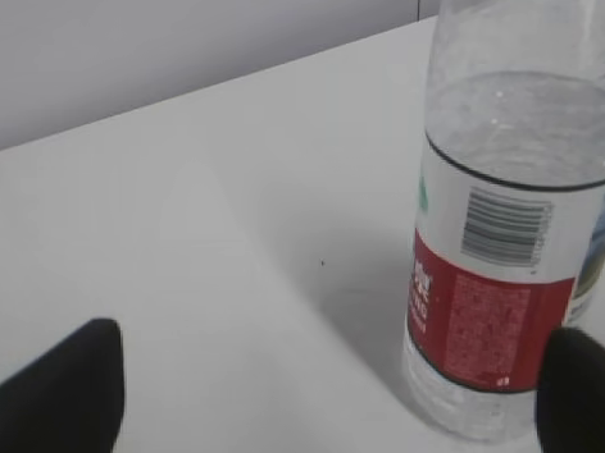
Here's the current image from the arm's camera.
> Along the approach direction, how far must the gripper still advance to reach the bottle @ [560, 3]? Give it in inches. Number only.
2.6
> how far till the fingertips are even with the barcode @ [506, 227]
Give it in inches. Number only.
2.3
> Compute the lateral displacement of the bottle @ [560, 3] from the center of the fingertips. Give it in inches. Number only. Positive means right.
+2.2
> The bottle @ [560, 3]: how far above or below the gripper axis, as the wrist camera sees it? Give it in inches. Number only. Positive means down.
-2.3
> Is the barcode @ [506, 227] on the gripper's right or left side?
right
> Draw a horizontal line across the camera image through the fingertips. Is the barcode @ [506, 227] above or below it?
above
